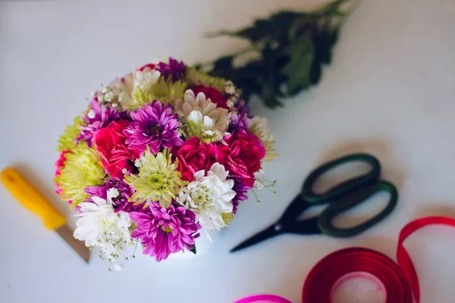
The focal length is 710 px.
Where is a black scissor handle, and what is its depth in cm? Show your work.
Pixel: (343, 185)
Endpoints: (302, 195), (378, 163)
Size in pixels = sqrt((378 - 302)^2 + (195 - 163)^2) = 82 px
Real size: about 9.3 cm
Depth = focal length * real size / size in pixels = 710 * 9.3 / 82 = 80.5 cm
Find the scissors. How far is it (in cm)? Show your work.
Pixel: (334, 200)
Endpoints: (230, 251), (388, 182)
Size in pixels = sqrt((388 - 230)^2 + (251 - 182)^2) = 172 px
Real size: about 19.5 cm
Depth = focal length * real size / size in pixels = 710 * 19.5 / 172 = 80.5 cm
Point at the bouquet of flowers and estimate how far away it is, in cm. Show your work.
Pixel: (160, 160)
Endpoints: (72, 208), (248, 110)
Size in pixels = sqrt((248 - 72)^2 + (208 - 110)^2) = 201 px
Real size: about 19.0 cm
Depth = focal length * real size / size in pixels = 710 * 19.0 / 201 = 67.1 cm
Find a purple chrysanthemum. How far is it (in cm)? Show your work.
Pixel: (164, 229)
Endpoints: (135, 229), (199, 234)
Size in pixels = sqrt((199 - 135)^2 + (234 - 229)^2) = 64 px
Real size: about 5.9 cm
Depth = focal length * real size / size in pixels = 710 * 5.9 / 64 = 65.5 cm
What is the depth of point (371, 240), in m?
0.778
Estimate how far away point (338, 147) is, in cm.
84.0
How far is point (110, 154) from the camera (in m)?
0.654
